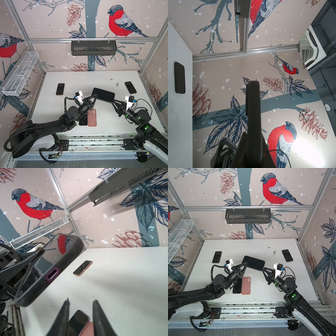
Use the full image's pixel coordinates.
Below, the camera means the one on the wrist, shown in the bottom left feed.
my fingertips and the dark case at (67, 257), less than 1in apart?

No

